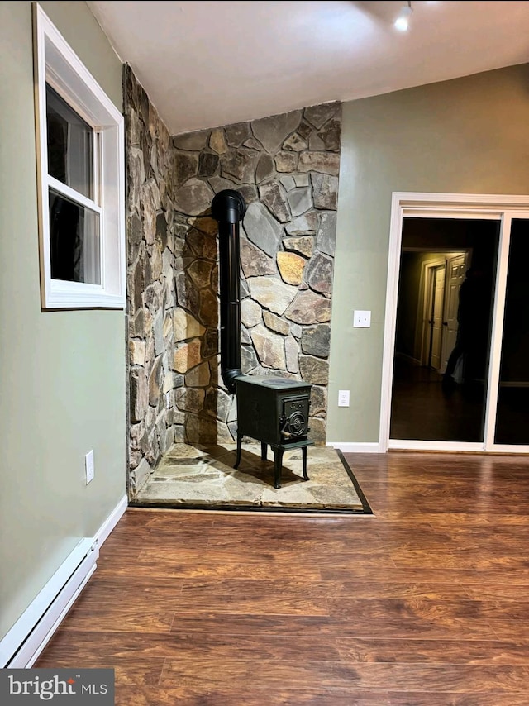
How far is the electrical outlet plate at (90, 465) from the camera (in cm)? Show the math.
Edges: (89, 450), (89, 483)
Actual size ~ 14.1 cm
Apparent size = 483 - 450 = 33 px
Focal length ~ 420 px
Distance from the camera = focal length * actual size / apparent size = 420 * 14.1 / 33 = 179.5 cm
